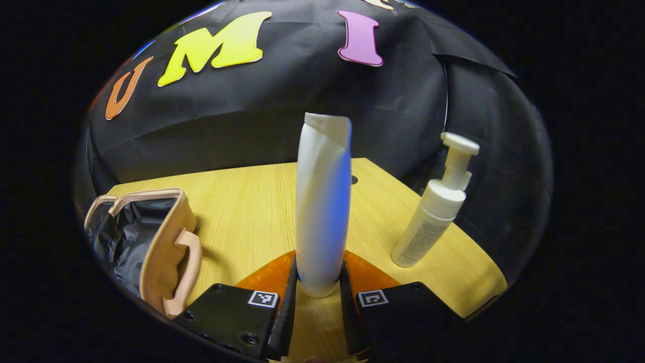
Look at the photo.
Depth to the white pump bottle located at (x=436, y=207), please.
0.108 m
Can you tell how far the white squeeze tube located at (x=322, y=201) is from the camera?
0.076 m
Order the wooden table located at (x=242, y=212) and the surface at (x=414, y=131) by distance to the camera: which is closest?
the wooden table located at (x=242, y=212)
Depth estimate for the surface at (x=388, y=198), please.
0.305 m
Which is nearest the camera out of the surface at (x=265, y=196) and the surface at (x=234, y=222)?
the surface at (x=234, y=222)
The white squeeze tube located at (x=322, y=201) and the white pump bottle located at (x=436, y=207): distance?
0.101 m
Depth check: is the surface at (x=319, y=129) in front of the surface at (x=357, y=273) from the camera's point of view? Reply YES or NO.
YES
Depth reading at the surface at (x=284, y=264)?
0.108 m
